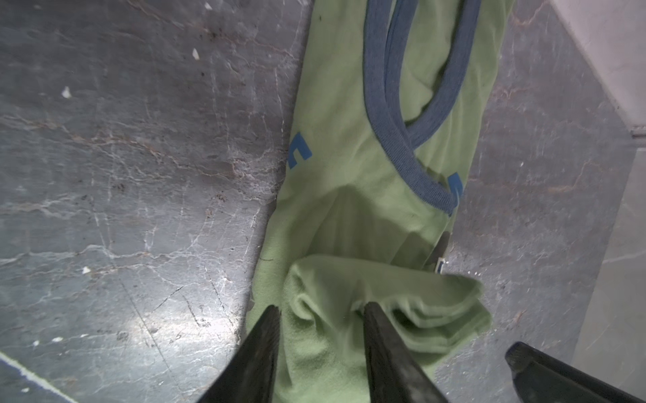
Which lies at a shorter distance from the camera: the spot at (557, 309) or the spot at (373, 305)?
Closer: the spot at (373, 305)
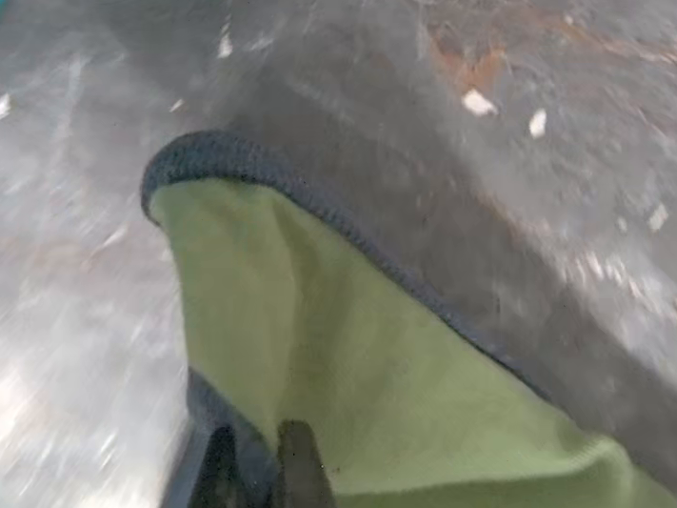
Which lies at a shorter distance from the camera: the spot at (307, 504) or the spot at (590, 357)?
Closer: the spot at (307, 504)
